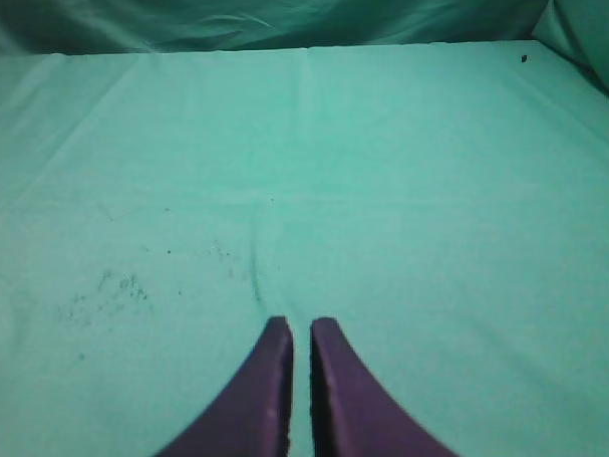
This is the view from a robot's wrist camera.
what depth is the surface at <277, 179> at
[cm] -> Roughly 43.0 centimetres.
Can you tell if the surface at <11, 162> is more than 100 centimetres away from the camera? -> No
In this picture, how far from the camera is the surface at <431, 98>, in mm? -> Estimated at 531 millimetres.
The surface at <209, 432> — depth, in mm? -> I'd estimate 72 millimetres.
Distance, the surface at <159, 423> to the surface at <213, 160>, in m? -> Around 0.259 metres.
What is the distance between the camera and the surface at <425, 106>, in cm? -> Approximately 51.7 centimetres.
